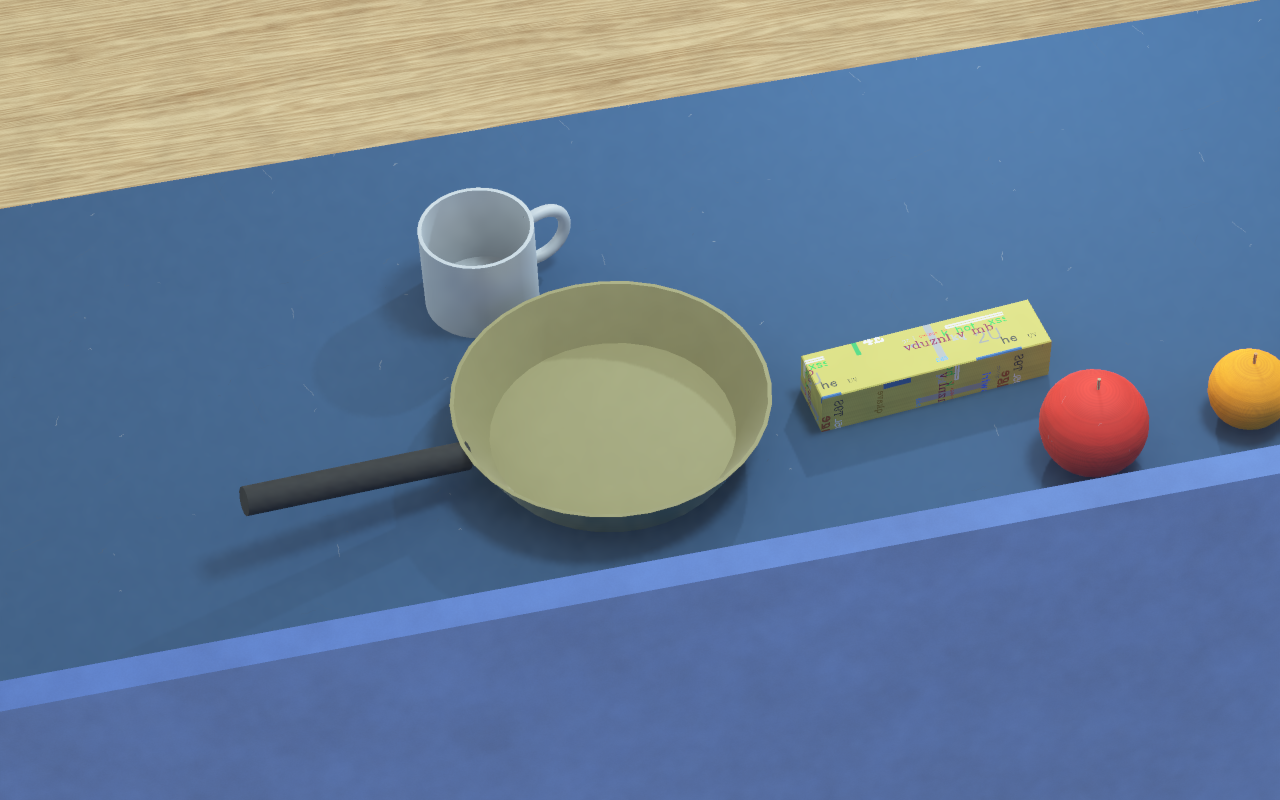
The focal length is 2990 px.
Distance of the box at pixel (925, 365) relative to the mug at pixel (482, 256), in meters?
Answer: 0.38
Guess how far the box at pixel (925, 365) is from the lens. [meters]
Answer: 2.24
what is distance of the pan at pixel (585, 411) to the camera
[meters]
Answer: 2.27
How far into the scene is the mug at pixel (482, 256), counting from the camera, in meters?
Answer: 2.38
Please tell me the depth of the surface at (78, 531) as seen from the camera. [meters]
Answer: 2.20
camera to the surface at (685, 296) distance pls
[meters]
Answer: 2.29
Find out if the surface at (2, 341) is farther than 3 m from the camera
True or false?
Answer: False.
